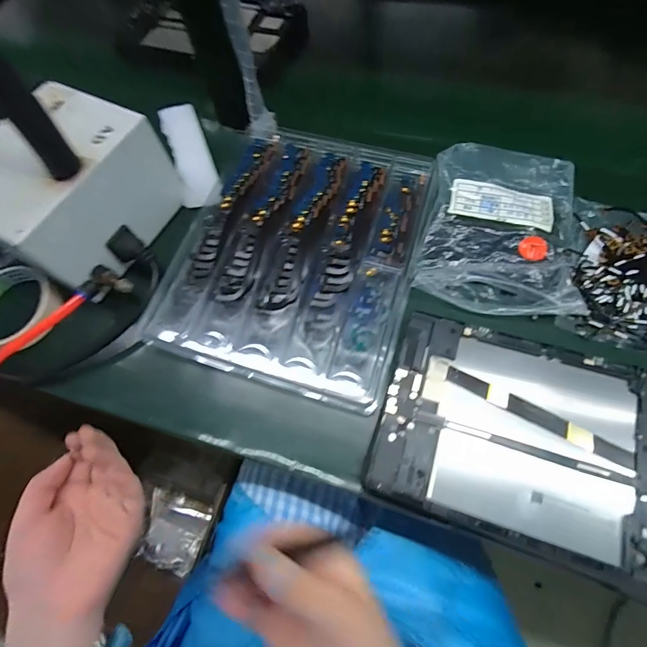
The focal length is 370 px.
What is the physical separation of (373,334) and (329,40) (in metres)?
0.954

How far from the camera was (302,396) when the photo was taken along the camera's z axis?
0.314m

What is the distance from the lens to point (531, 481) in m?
0.269

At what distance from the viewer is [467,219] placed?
14.30 inches

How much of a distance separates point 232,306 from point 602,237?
36.3 centimetres

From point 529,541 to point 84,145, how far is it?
461 mm

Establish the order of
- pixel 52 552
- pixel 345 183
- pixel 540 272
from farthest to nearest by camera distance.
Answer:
pixel 345 183 > pixel 540 272 > pixel 52 552

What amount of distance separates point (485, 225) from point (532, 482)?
22.7 centimetres

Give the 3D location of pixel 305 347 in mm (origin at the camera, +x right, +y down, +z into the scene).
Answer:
(-16, 21, 324)

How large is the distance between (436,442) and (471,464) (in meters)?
0.028

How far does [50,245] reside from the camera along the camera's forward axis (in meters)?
0.315

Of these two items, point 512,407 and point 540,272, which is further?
point 540,272

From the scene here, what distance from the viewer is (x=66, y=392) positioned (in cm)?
34.9

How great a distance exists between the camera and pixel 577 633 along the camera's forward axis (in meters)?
0.828

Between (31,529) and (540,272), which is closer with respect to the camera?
(31,529)

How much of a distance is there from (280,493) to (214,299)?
0.703 feet

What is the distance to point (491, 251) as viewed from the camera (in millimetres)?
356

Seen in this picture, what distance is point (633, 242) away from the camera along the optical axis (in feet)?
1.182

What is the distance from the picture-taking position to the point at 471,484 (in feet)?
0.890

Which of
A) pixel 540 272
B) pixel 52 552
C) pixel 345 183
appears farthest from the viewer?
pixel 345 183

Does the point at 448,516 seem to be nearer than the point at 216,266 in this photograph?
Yes

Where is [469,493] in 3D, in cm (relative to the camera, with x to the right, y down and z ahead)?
(10.5, 12.2, 26.9)

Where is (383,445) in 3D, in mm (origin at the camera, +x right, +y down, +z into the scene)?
(45, 92, 283)
